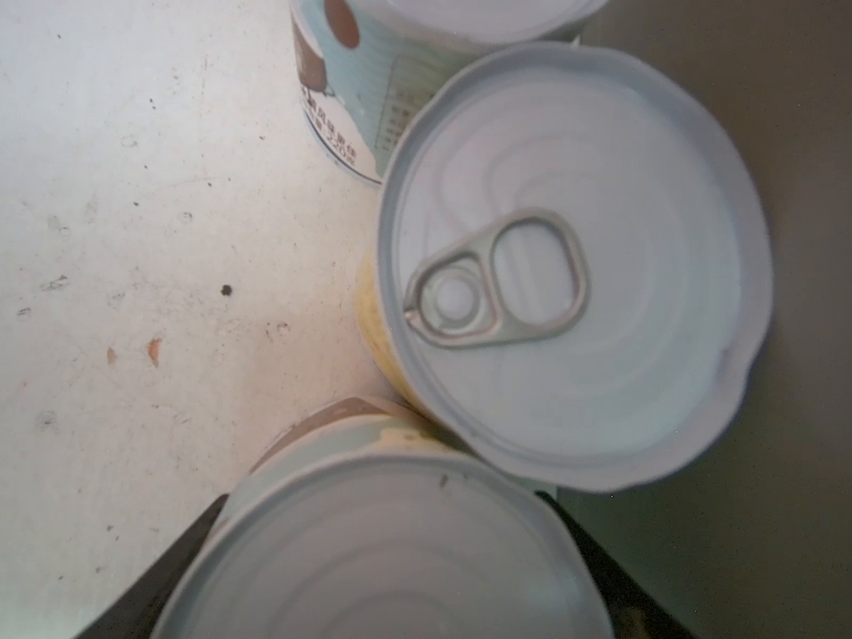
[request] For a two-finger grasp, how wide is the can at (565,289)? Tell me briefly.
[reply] Roughly 0.076 meters.
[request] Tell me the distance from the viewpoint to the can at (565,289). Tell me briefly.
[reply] The depth is 0.065 meters.
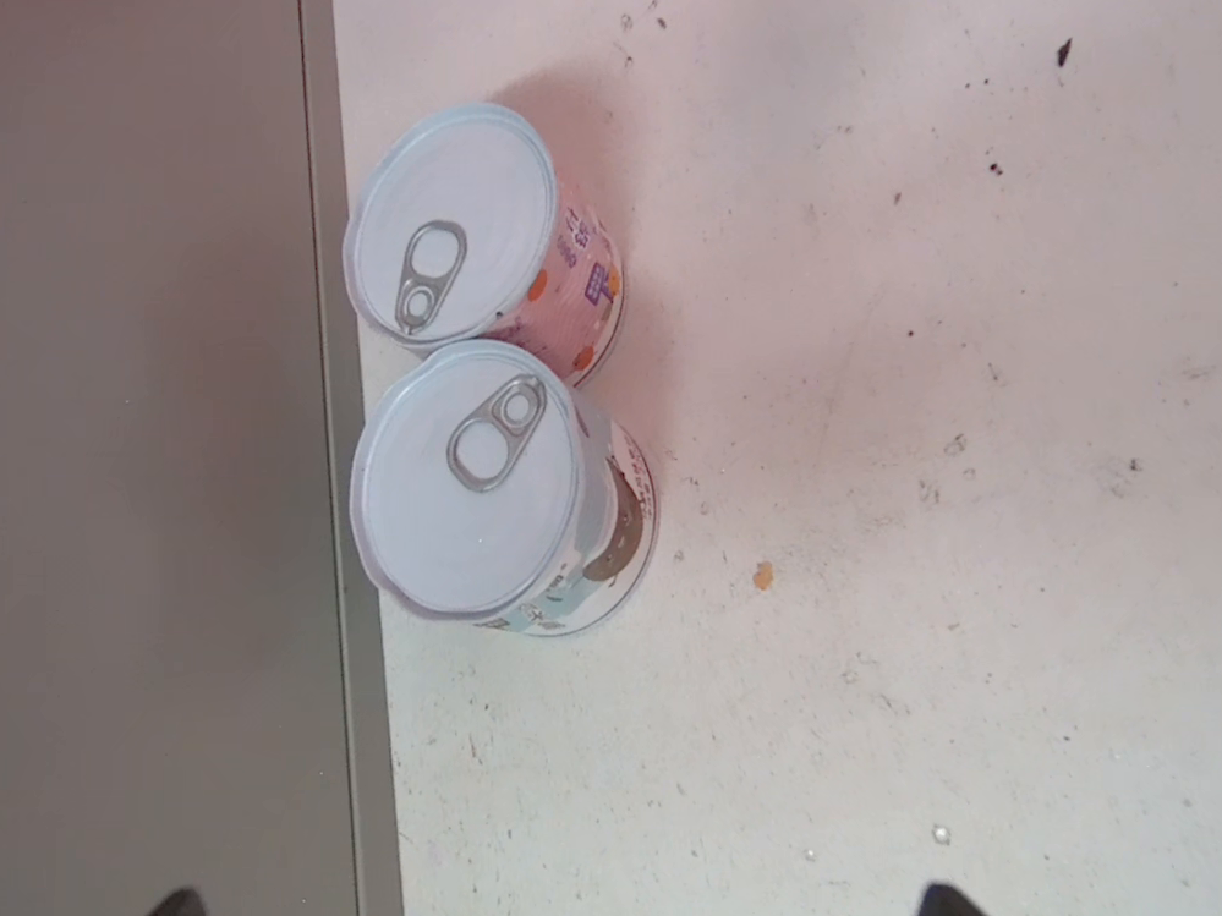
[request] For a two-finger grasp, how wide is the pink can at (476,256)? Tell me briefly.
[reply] Roughly 0.086 meters.
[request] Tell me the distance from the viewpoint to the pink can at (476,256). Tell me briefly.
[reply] The depth is 0.246 meters.
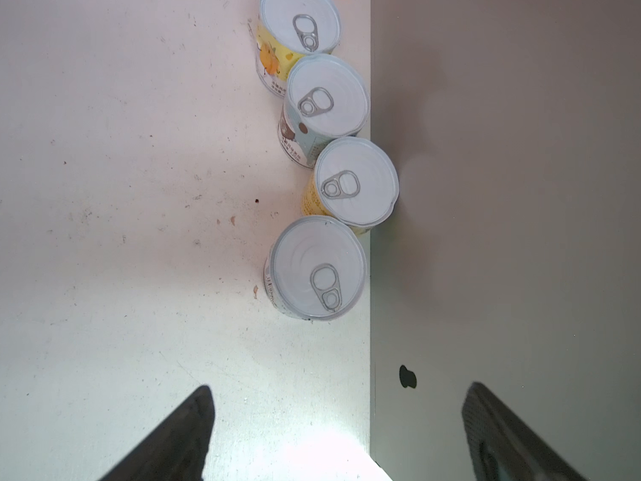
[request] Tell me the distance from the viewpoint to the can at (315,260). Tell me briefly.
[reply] The depth is 0.214 meters.
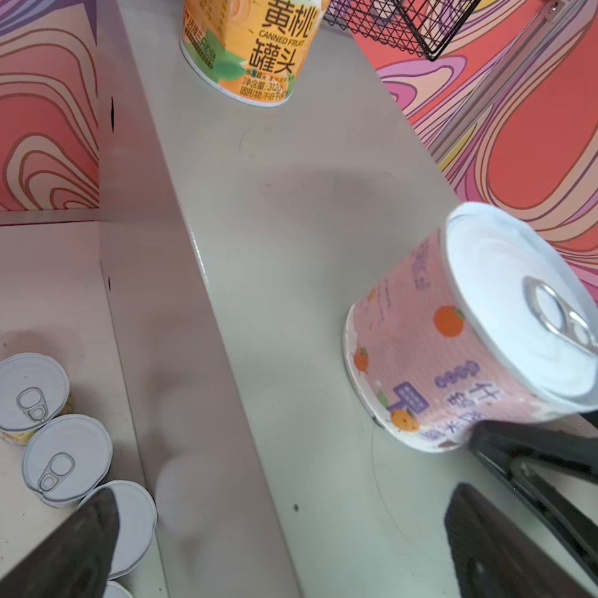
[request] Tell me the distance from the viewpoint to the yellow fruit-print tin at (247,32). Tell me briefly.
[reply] The depth is 0.184 meters.
